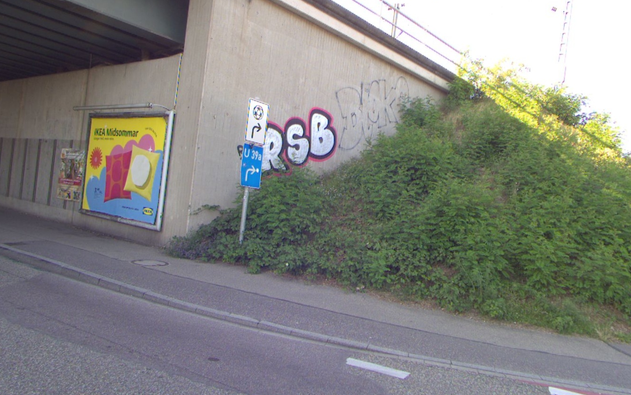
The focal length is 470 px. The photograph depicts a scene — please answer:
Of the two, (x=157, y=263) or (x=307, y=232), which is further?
(x=307, y=232)

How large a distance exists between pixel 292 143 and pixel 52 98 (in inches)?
330

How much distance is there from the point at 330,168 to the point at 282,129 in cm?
212

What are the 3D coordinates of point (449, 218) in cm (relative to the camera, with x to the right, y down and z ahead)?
(260, 40, 900)

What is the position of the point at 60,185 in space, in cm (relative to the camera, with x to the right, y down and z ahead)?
(-781, -34, 1420)

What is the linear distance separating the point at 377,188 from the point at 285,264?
9.85 feet

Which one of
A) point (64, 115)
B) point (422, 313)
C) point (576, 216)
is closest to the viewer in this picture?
point (422, 313)

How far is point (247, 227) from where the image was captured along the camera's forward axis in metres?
10.6

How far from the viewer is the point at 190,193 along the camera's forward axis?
10.5 meters

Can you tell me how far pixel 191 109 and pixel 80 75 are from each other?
5542mm

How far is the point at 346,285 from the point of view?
27.2ft

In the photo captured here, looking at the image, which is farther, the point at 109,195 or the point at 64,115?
the point at 64,115

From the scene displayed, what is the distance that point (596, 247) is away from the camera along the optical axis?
889 centimetres

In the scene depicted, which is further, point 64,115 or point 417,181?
point 64,115

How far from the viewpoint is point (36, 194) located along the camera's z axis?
1517 centimetres

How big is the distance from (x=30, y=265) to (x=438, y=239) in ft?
25.0

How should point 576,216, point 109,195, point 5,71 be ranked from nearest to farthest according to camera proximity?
1. point 576,216
2. point 109,195
3. point 5,71

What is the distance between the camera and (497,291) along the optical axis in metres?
7.81

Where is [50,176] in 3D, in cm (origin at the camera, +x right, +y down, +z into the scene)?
(-833, -63, 1461)

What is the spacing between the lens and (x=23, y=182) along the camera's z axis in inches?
621

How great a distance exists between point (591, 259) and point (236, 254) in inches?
274

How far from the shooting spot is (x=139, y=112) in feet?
39.3

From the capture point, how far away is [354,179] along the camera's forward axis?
12566 millimetres
